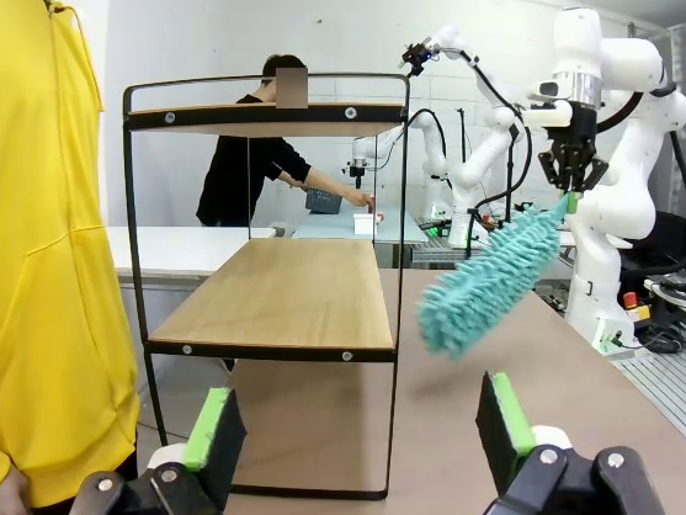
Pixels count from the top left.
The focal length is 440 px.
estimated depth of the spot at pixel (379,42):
3.322m
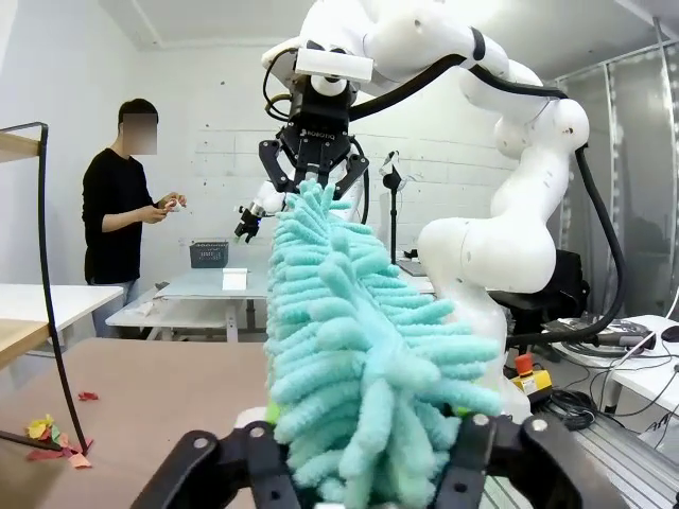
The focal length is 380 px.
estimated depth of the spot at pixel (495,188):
3.542m
